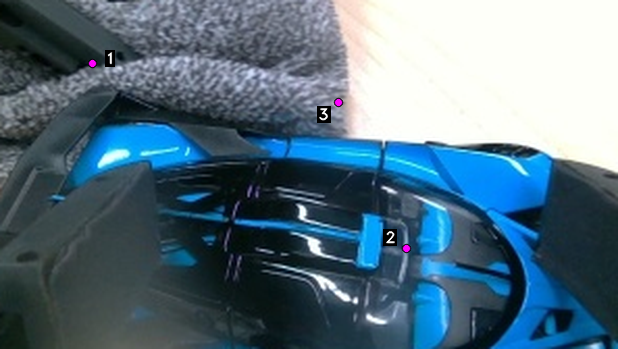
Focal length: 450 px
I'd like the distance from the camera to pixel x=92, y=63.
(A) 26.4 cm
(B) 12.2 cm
(B)
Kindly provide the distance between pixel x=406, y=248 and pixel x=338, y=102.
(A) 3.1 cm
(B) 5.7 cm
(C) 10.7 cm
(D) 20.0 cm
(B)
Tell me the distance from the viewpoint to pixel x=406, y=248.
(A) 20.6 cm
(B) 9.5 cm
(B)
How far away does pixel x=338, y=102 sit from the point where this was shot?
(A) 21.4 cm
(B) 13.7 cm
(B)
